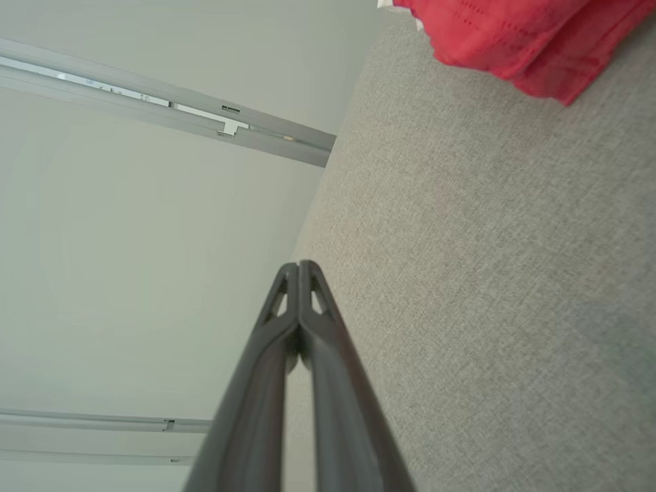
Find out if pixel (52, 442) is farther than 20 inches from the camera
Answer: Yes.
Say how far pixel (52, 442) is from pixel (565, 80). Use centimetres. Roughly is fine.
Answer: About 153 centimetres.
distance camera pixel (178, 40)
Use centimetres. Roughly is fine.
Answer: About 56 centimetres.
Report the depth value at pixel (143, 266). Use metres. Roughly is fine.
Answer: About 0.76 metres.
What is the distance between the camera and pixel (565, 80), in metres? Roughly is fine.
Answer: About 0.14 metres.
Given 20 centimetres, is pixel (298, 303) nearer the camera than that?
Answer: Yes.
